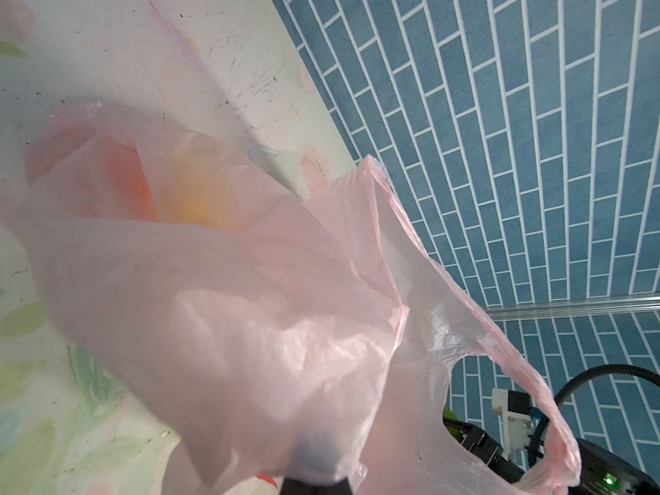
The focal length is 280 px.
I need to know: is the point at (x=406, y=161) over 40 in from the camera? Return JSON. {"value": false}
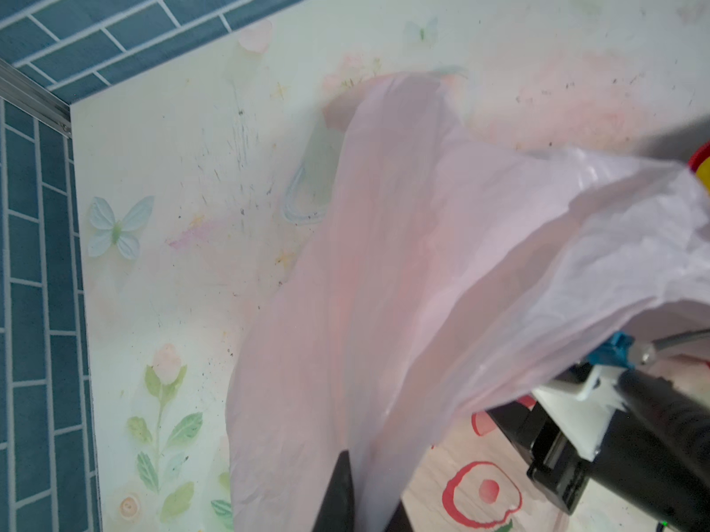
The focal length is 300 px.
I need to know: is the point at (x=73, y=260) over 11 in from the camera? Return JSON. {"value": true}
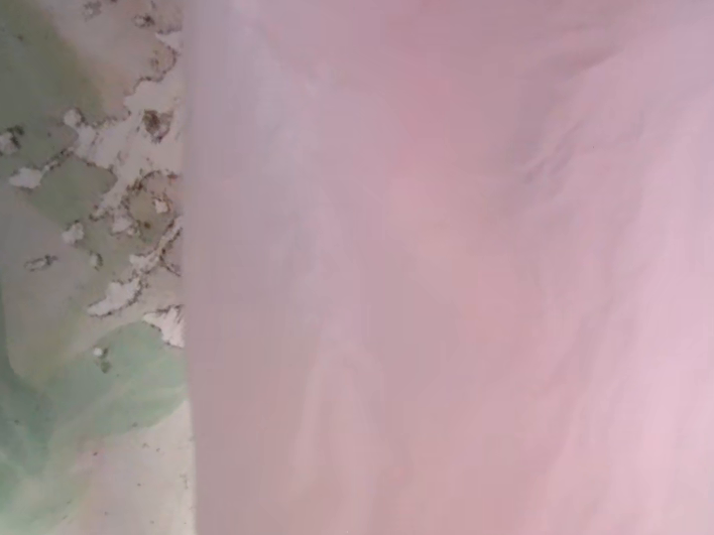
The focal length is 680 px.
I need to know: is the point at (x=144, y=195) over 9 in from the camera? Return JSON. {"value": false}
